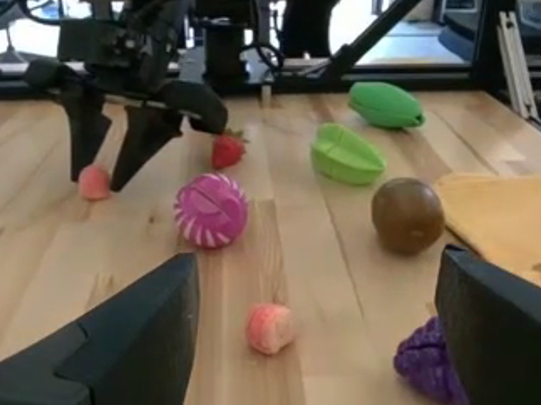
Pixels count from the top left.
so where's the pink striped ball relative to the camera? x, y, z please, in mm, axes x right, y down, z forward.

(-37, 15, 393)

